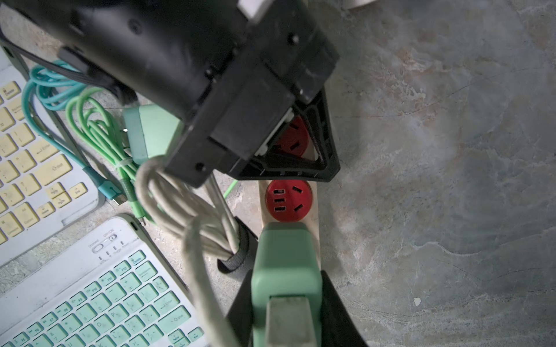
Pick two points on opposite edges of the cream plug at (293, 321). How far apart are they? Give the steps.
Physical span ≈ 1.4 cm
Endpoints: (265, 321), (312, 321)
Apparent span = 312 - 265 = 47 px
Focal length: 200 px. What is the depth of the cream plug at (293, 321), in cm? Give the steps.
Depth = focal length · physical span / apparent span = 200 · 1.4 / 47 = 6.0 cm
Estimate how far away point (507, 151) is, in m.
0.191
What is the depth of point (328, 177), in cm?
14.1
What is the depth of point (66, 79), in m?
0.154
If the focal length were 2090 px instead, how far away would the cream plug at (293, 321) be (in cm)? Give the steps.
Depth = focal length · physical span / apparent span = 2090 · 1.4 / 47 = 62.3 cm
